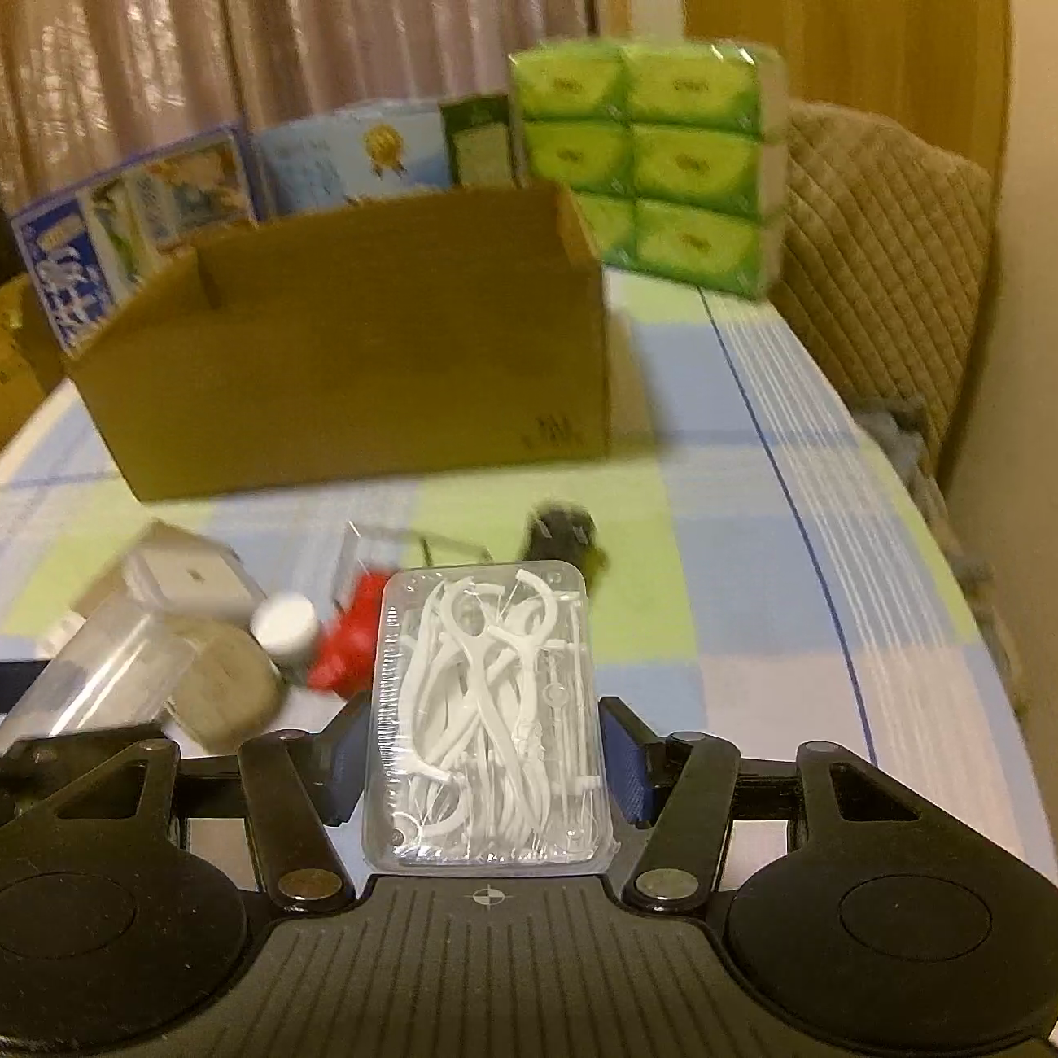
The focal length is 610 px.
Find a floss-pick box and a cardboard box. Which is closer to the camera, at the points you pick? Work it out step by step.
Floss-pick box: at (490, 725), depth ≈ 12.7 cm
Cardboard box: at (360, 359), depth ≈ 31.2 cm
Comparison: 12.7 < 31.2
Closer: floss-pick box
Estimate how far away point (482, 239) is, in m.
0.45
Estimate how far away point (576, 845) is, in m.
0.11
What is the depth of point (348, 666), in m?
0.23
